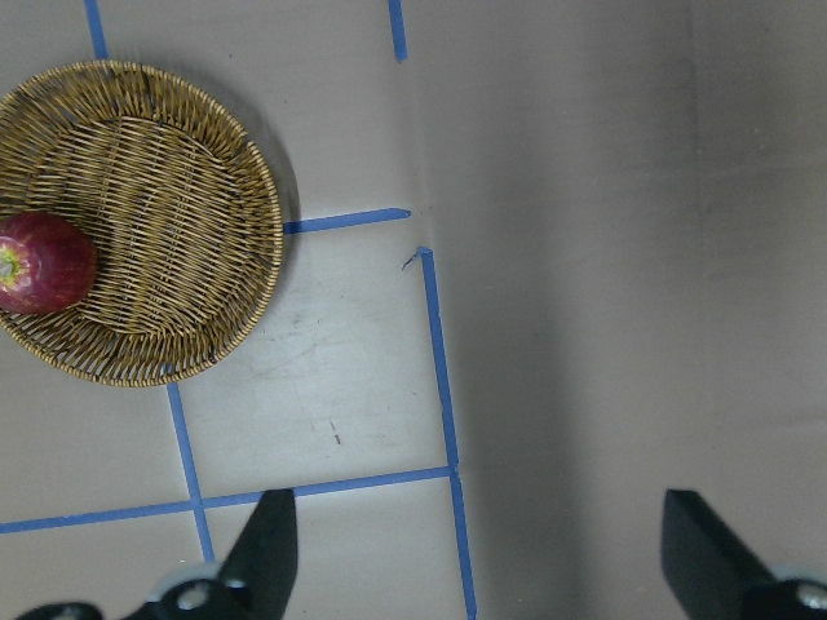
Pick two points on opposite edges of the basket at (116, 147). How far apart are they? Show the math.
Physical size ~ 24.8 cm
Edges: (141, 65), (141, 385)
Size in pixels = 385 - 65 = 320 px
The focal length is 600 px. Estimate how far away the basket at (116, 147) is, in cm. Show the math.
Depth = focal length * physical size / size in pixels = 600 * 24.8 / 320 = 46.5 cm
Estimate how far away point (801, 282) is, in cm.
52.3
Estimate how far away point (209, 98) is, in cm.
44.5
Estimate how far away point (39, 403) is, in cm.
52.6
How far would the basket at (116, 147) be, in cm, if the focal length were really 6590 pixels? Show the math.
Depth = focal length * physical size / size in pixels = 6590 * 24.8 / 320 = 510.7 cm
